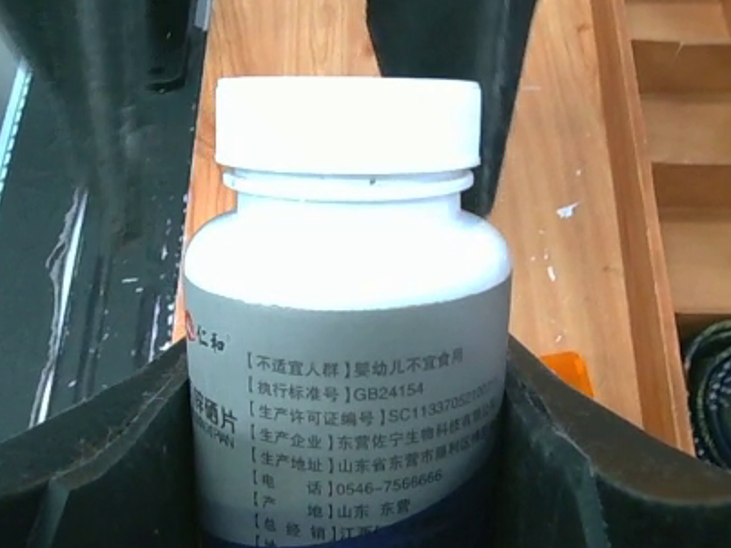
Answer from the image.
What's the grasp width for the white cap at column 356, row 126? 0.012 metres
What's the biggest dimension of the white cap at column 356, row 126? 0.036 metres
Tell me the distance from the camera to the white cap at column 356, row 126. 0.087 metres
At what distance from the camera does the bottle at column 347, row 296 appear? 0.086 metres
